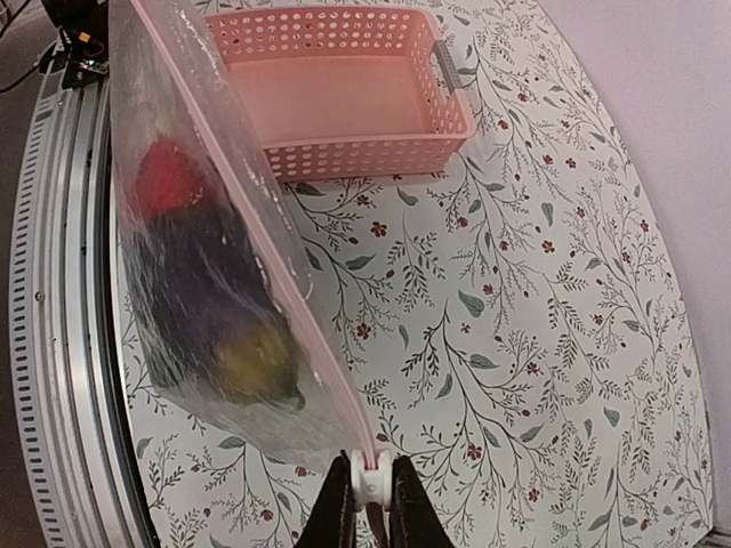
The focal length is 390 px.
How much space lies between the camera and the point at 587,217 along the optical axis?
442 millimetres

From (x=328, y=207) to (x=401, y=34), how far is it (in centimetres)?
25.8

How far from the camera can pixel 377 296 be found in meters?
0.374

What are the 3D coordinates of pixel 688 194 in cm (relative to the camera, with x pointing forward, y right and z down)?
(41.3, 45.4, -10.9)

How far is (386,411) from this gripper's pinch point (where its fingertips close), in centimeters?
26.3

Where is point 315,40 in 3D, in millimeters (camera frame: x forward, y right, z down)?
(420, -63, -285)

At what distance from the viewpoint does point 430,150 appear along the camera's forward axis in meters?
0.362

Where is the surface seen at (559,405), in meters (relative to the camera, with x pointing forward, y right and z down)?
(0.367, 0.206, 0.145)

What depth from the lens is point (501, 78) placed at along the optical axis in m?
0.493

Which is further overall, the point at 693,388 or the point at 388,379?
the point at 693,388

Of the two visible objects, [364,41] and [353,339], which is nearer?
[353,339]

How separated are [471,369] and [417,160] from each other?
0.215m

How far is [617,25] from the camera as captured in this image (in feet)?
1.449

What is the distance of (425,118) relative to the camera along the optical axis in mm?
438

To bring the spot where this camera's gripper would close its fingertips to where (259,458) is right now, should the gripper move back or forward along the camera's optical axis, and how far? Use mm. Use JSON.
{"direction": "forward", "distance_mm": 222}

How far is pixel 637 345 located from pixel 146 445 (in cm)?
56.1

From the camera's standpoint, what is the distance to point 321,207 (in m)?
0.393

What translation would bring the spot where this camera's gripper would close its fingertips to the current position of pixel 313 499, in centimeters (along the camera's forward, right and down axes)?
(21.7, -5.0, 15.5)

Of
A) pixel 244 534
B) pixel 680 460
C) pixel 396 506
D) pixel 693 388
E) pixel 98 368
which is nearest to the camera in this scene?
pixel 396 506

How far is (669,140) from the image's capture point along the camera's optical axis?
0.422 m

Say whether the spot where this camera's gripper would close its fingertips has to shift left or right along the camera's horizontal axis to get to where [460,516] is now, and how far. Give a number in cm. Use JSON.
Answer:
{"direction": "right", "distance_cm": 9.0}

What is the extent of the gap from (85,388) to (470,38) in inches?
26.67

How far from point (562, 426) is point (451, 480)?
0.449 feet

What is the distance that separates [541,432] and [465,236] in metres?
0.225

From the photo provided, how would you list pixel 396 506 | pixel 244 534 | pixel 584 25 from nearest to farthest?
pixel 396 506 < pixel 244 534 < pixel 584 25

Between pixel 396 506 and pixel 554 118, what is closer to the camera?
pixel 396 506

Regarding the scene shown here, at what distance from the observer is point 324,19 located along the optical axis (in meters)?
0.393
